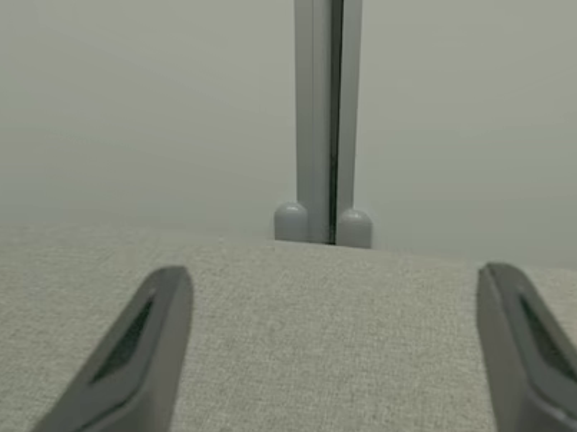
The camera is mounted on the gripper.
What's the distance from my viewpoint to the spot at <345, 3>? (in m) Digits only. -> 0.693
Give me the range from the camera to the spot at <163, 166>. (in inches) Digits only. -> 31.9
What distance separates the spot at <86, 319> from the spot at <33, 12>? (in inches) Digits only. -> 20.4
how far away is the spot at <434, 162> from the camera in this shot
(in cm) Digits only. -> 73.9
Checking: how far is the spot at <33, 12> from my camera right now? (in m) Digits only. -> 0.764
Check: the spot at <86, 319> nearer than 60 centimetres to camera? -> Yep.
